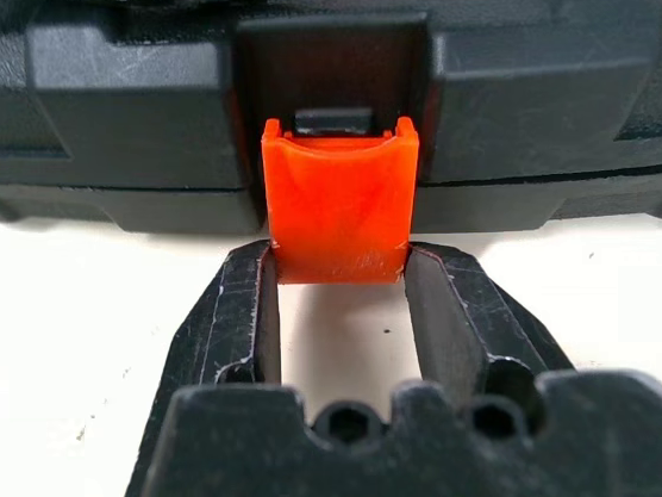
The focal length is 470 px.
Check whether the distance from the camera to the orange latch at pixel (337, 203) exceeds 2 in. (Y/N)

Y.

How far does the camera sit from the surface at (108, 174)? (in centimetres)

9.1

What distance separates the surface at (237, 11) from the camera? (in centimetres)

7.4

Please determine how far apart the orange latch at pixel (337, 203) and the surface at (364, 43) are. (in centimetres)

2.8

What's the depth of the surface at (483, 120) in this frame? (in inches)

3.2

